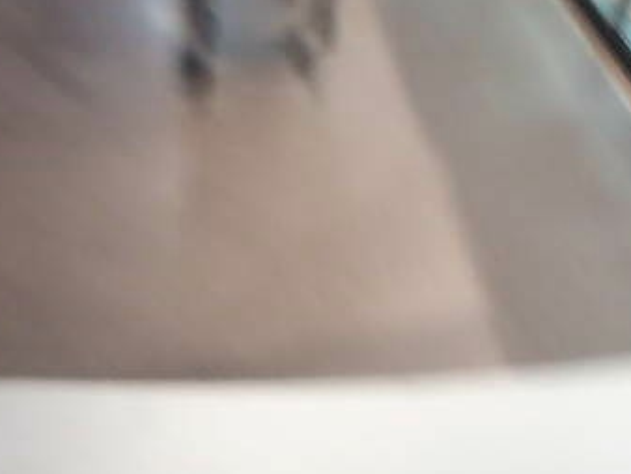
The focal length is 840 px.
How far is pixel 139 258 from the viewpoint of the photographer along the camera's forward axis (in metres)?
1.648

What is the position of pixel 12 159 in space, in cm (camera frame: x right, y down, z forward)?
(-61.9, -15.8, 183.6)

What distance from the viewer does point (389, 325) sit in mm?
1581

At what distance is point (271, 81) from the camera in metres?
2.205

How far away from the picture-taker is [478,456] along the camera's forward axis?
0.442 m

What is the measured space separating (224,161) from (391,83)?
59.6 centimetres

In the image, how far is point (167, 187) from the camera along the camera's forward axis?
5.992 feet

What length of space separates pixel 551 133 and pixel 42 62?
4.194 ft

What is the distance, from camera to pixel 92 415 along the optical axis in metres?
0.439

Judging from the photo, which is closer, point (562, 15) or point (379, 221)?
point (379, 221)

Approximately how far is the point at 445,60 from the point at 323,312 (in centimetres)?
111.4

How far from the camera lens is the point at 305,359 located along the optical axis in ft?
4.910

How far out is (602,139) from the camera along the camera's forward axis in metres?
2.203

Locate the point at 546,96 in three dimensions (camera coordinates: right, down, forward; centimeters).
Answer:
(64.7, -39.8, 234.4)

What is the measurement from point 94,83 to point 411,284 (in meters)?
0.944

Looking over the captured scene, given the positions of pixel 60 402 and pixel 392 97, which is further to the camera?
pixel 392 97

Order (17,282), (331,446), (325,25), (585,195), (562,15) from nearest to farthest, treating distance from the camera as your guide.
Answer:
(331,446)
(17,282)
(585,195)
(325,25)
(562,15)

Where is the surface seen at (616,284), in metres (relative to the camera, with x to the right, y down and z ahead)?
(0.641, 0.101, 1.749)

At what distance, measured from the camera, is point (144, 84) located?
212.2 cm

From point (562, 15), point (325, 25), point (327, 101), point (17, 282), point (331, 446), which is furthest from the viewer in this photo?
point (562, 15)

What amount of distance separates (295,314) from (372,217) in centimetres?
35.0

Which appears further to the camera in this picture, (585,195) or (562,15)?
(562,15)

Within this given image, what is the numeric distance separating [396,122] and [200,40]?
0.536 metres
